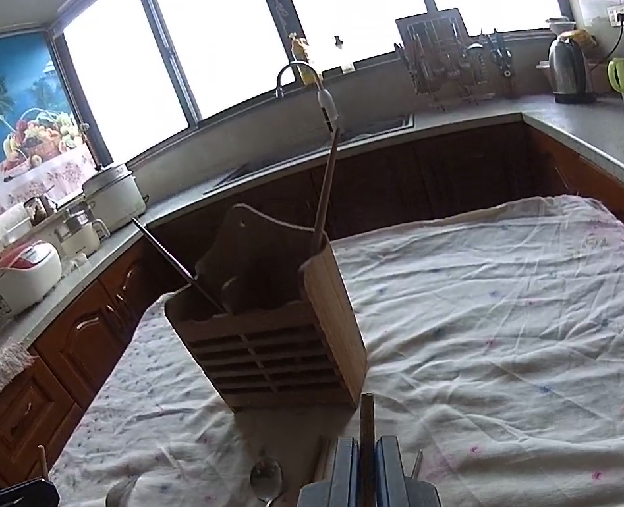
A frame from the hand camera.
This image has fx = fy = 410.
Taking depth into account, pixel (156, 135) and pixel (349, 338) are two hundred twenty-two centimetres apart.
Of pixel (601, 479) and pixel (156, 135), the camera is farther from pixel (156, 135).
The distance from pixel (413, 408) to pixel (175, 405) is twenty-seven centimetres.
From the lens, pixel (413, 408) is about twenty-nine centimetres away.
